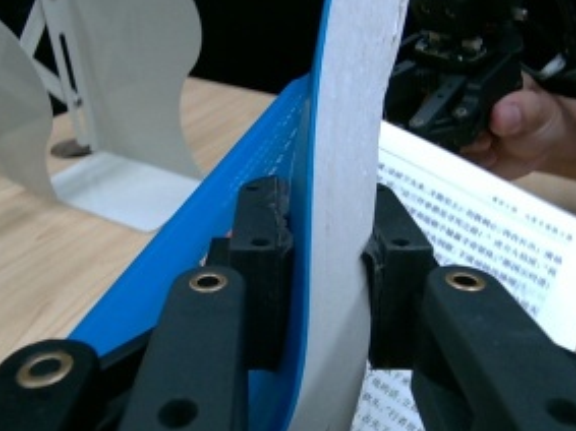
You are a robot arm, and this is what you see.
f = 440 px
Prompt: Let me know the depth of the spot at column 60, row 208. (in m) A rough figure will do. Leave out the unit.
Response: 0.37

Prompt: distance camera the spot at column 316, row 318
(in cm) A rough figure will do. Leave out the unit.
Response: 8

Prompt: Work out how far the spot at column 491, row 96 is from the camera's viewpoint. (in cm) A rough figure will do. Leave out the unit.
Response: 26

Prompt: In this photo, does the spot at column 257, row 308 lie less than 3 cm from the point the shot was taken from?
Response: nope

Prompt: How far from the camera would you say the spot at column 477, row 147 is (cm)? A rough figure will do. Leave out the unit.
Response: 29

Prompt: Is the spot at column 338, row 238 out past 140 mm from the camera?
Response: nope

